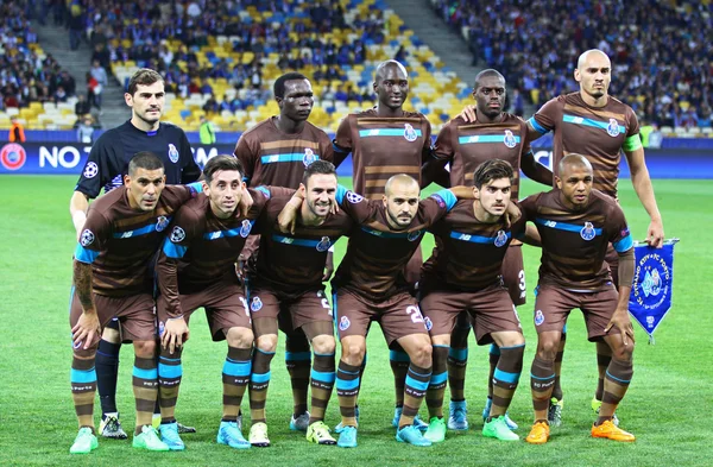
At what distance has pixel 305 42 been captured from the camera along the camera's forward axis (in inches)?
1423

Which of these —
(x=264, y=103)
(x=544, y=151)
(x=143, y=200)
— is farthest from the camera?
(x=264, y=103)

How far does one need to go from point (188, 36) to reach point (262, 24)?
2682 millimetres

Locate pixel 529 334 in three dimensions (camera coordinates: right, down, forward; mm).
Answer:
(1713, 1001, 10844)

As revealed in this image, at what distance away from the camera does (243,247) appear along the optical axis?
714 centimetres

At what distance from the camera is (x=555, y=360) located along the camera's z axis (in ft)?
25.2

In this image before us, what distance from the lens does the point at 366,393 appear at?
8.41 m

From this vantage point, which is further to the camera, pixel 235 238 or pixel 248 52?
pixel 248 52

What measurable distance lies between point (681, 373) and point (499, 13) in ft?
103

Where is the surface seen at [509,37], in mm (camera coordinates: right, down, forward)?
(5293, -6797, 37938)

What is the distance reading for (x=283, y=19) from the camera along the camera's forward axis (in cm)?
3731

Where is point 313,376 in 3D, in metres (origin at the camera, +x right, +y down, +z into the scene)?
(-0.28, 0.92, 7.07)

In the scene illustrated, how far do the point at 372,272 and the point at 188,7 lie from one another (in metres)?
30.7

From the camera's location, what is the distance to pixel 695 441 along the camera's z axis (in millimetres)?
6844

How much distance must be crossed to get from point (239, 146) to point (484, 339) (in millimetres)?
2206

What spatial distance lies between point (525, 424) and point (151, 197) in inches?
118

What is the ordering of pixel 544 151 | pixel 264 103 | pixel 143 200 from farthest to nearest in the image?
pixel 264 103
pixel 544 151
pixel 143 200

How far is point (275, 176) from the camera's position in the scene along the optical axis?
307 inches

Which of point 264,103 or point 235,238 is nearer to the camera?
point 235,238

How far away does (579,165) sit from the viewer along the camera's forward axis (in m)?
7.03

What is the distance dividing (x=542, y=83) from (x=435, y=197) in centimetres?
2989

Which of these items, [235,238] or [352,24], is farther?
[352,24]

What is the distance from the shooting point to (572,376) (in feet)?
29.7
